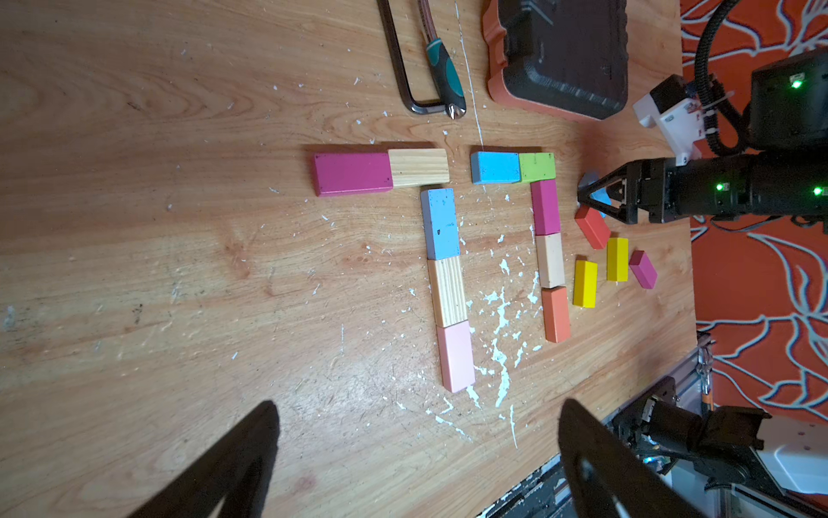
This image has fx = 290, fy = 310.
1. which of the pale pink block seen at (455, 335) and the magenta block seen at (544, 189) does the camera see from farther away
the magenta block
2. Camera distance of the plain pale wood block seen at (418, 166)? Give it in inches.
10.1 inches
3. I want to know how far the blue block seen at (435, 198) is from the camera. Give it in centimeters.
26.4 centimeters
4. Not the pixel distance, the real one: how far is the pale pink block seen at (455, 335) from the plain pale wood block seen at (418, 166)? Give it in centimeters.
15.1 centimeters
